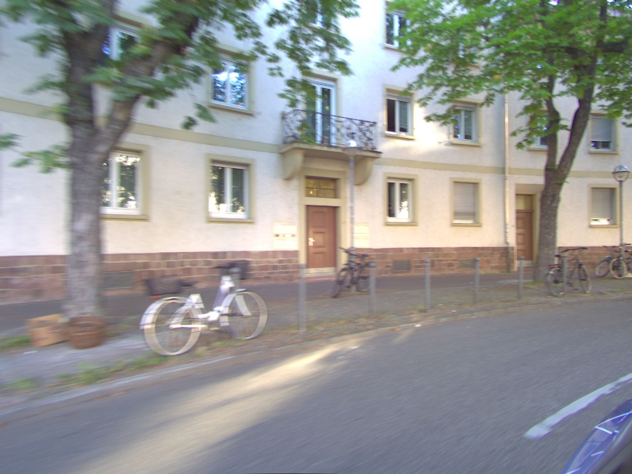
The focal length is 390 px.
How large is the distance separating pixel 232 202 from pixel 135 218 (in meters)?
3.05

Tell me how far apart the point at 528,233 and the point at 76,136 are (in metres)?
17.2

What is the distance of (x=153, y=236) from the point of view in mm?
9482

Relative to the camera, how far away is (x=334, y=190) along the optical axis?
13.3 metres

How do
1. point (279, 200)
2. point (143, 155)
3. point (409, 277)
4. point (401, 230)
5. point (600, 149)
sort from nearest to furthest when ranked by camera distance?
1. point (143, 155)
2. point (279, 200)
3. point (409, 277)
4. point (401, 230)
5. point (600, 149)

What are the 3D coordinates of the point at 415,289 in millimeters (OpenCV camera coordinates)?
(2559, 1302, 10374)

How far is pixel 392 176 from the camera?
46.1 ft

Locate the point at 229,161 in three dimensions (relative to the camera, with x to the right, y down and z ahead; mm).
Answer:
(-2450, -2056, 10906)

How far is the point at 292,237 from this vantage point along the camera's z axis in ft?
39.2

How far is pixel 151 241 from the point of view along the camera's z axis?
943 centimetres

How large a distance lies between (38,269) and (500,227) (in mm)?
15270

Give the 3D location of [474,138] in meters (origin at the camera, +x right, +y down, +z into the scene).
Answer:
(6.13, -3.71, 15.63)

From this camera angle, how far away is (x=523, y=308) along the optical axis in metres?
8.57

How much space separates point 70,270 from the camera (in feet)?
17.9

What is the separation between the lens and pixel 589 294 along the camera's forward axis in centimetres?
995

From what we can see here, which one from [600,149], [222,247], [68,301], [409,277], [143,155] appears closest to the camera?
[68,301]

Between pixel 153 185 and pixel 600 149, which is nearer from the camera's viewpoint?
pixel 153 185

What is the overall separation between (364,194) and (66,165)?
944 cm

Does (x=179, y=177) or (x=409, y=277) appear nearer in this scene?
(x=179, y=177)

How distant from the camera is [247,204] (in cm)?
1132

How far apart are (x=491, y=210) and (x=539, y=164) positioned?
2949 millimetres

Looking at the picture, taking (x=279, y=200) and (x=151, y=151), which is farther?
(x=279, y=200)

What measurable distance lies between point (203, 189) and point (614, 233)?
17.0 m
